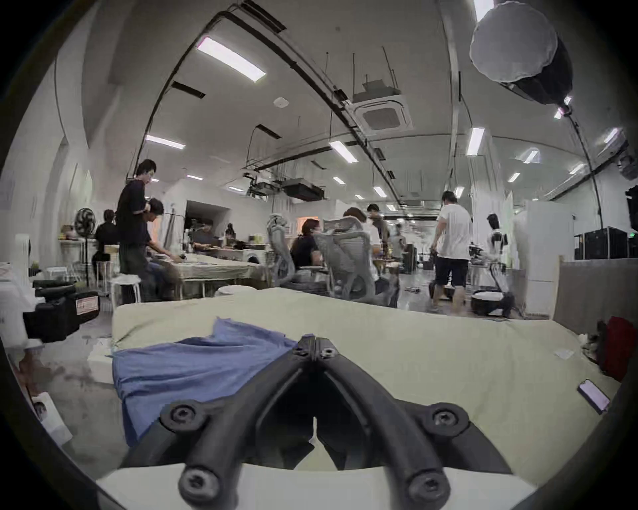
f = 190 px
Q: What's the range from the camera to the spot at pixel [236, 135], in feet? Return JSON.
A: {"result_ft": 16.2}
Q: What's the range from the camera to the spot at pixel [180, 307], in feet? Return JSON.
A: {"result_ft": 2.4}
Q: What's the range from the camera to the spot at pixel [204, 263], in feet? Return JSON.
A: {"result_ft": 6.1}
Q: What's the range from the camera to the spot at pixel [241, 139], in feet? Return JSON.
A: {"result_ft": 17.0}
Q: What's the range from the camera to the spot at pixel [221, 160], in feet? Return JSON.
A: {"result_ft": 20.1}
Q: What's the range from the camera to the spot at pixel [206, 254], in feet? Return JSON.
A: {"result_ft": 10.9}
